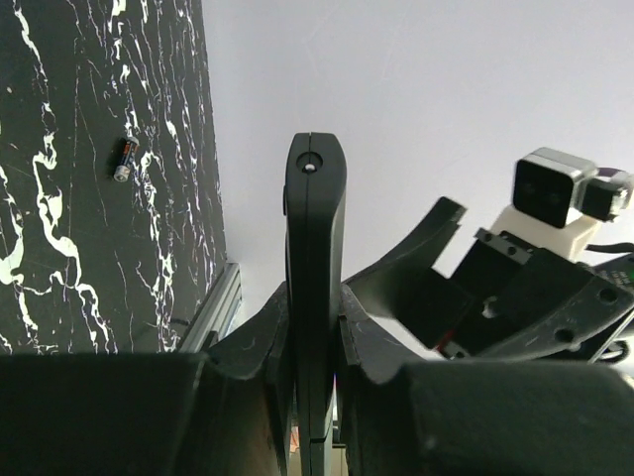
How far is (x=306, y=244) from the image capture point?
8.6cm

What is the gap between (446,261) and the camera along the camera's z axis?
757 millimetres

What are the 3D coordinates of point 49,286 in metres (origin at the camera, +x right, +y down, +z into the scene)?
(-0.164, 0.027, 0.232)

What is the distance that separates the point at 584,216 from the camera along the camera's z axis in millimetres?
241

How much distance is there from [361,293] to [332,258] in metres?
0.17

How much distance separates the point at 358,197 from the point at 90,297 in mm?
508

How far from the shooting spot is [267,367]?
0.07m

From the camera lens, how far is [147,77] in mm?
368

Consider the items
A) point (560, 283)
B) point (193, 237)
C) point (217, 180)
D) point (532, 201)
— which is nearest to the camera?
point (560, 283)

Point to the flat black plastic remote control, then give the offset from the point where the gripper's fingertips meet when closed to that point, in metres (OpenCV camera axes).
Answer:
(315, 239), offset (0.001, -0.020, -0.063)

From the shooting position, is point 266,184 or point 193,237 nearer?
point 193,237

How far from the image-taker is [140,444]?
1.19 inches

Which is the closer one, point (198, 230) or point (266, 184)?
point (198, 230)

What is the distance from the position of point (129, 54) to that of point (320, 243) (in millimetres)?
340

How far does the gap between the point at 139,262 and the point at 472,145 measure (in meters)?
0.57

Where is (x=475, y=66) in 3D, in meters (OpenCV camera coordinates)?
(0.260, -0.288, 0.631)

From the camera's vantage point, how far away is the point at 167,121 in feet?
1.38

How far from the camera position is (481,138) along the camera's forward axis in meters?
0.67
